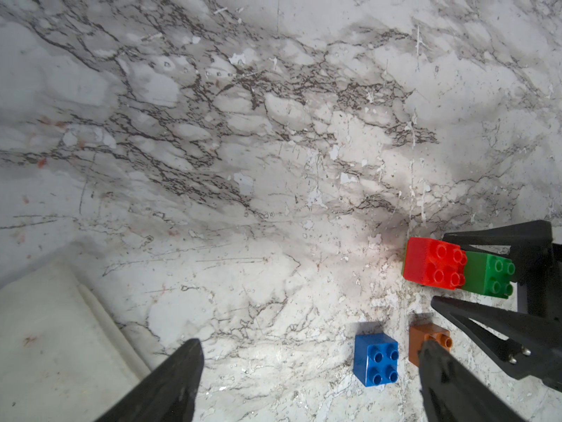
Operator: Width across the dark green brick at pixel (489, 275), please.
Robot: 1.5 inches.
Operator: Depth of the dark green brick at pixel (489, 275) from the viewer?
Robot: 7.3 inches.
